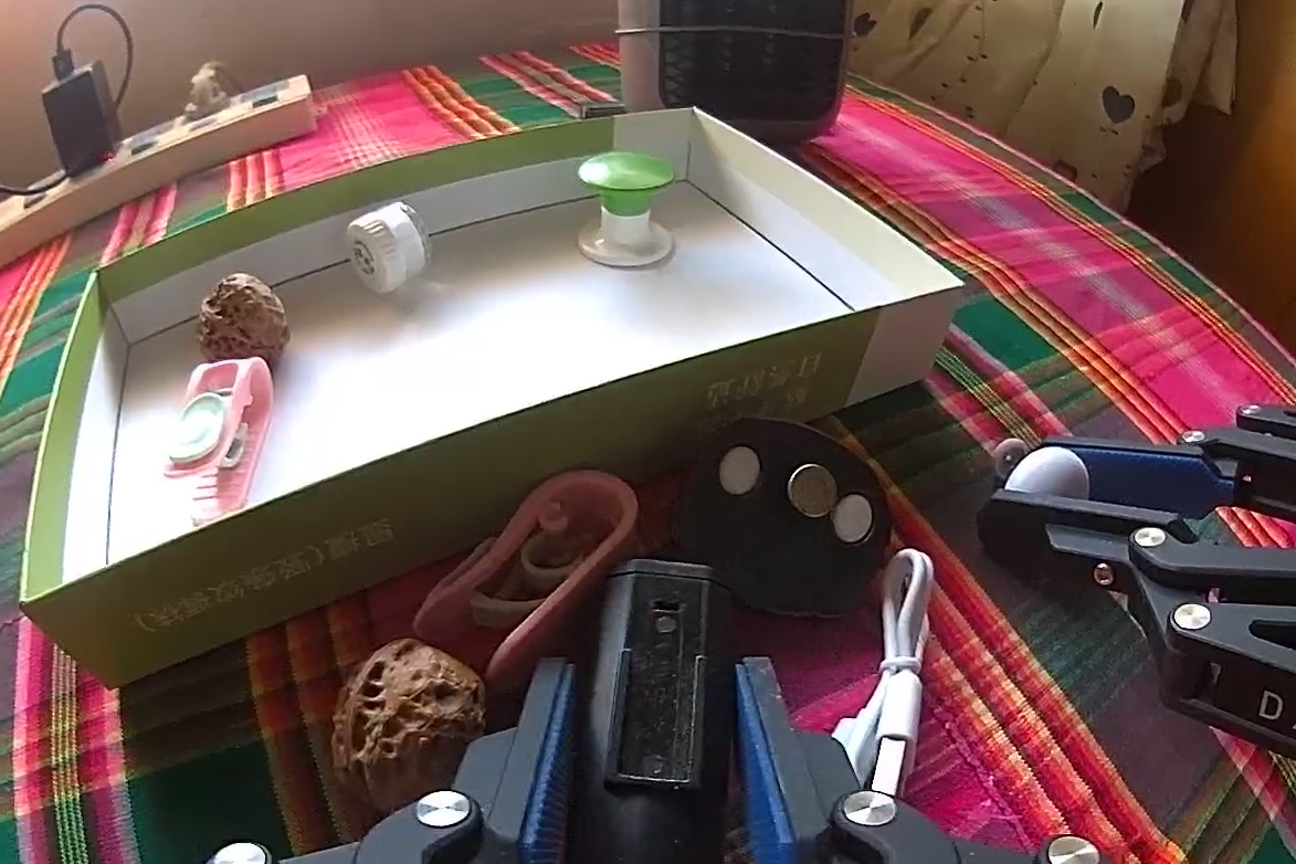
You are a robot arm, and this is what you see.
Which sits closer to the frame's right border: the white round cap located at (388, 248) or the black disc?

the black disc

If something is placed just left of the green knob in the picture, is it on the side of the green knob that faces the white round cap located at (388, 248)?

yes

Counting pixel columns from the left edge, does the walnut sit in a lower-numbered column than the reddish clip?

yes

Sweeping your eyes across the image from right to left, which do you reach first, the black disc or the walnut?

the black disc

If the green knob and the pink watch swapped places, would the green knob end up farther from the camera than it is now?

no

If you removed whichever of the pink watch or the reddish clip is further left in the image, which would remain?

the reddish clip

